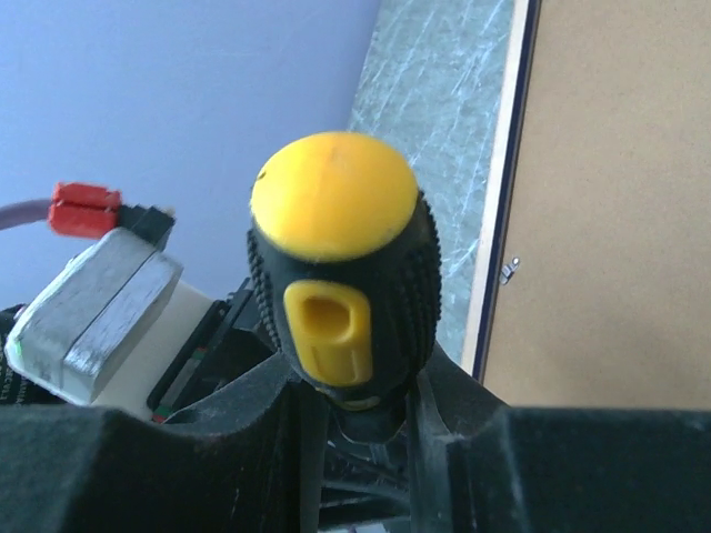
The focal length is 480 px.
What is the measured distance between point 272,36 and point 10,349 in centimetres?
53.4

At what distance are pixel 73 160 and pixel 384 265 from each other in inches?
24.70

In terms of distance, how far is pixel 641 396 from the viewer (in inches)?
9.34

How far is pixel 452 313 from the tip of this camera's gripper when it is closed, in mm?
267

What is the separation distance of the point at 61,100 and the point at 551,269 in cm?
54.6

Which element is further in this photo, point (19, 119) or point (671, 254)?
point (19, 119)

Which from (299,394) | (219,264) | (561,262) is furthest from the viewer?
(219,264)

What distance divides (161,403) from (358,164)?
0.495 feet

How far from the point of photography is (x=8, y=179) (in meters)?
0.572

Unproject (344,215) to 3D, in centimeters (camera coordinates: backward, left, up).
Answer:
(-6.3, 0.1, 0.7)

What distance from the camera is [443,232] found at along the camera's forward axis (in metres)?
0.423

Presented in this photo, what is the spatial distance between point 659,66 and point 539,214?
10.7 cm

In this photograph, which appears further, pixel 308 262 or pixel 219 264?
pixel 219 264

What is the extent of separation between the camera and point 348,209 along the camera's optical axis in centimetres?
6.4

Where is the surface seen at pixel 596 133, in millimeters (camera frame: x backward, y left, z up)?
(-273, -142, 78)

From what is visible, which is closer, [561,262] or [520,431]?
[520,431]

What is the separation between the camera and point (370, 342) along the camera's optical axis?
74mm

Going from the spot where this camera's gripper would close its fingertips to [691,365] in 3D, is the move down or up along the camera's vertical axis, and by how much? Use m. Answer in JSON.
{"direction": "down", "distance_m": 0.029}

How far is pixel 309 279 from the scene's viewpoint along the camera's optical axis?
67 millimetres

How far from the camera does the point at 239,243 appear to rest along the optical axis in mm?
707

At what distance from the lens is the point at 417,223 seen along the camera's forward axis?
0.227 ft

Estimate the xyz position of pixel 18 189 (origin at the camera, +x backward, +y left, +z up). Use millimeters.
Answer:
(-581, 390, 89)

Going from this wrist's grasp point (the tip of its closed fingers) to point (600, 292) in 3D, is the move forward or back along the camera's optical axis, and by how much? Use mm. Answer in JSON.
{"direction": "forward", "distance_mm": 115}

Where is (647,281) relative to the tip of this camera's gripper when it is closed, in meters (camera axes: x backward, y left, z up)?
(-0.089, -0.146, 0.010)

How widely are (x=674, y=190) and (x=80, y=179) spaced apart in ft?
2.015

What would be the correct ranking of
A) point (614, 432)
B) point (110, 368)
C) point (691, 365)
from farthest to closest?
point (691, 365), point (110, 368), point (614, 432)

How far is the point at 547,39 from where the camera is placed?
12.33 inches
